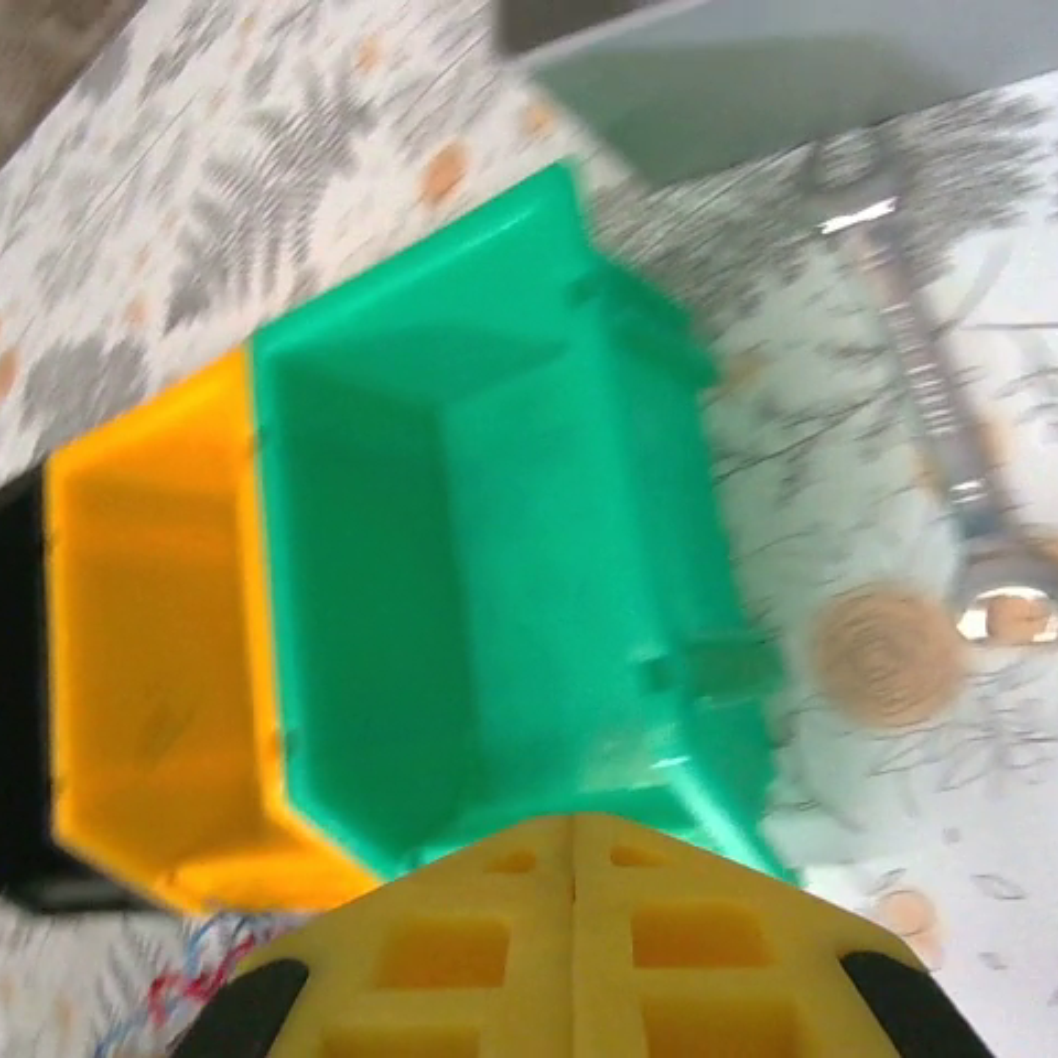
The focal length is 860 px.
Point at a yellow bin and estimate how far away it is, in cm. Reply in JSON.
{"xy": [168, 776], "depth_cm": 32.2}
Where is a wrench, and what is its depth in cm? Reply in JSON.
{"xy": [858, 210], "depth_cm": 24.1}
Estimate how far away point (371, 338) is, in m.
0.263
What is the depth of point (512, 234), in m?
0.217
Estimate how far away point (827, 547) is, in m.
0.239
